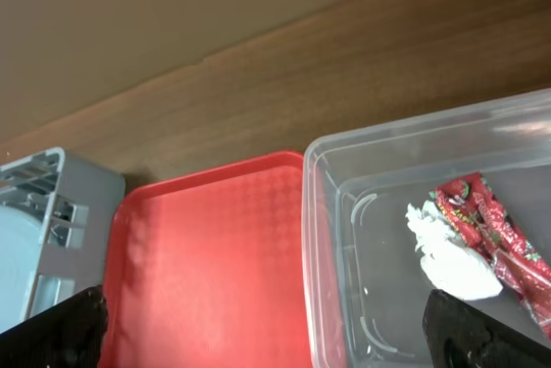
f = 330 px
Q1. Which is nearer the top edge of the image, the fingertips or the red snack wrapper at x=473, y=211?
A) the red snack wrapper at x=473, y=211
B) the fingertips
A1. A

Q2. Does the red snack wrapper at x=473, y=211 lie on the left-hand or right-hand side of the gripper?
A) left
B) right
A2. B

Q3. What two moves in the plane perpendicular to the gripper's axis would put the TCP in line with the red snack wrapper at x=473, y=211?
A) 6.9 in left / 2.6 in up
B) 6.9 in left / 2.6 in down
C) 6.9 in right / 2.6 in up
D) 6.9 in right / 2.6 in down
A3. D

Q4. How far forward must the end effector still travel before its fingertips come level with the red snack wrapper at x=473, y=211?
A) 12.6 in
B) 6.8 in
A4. B

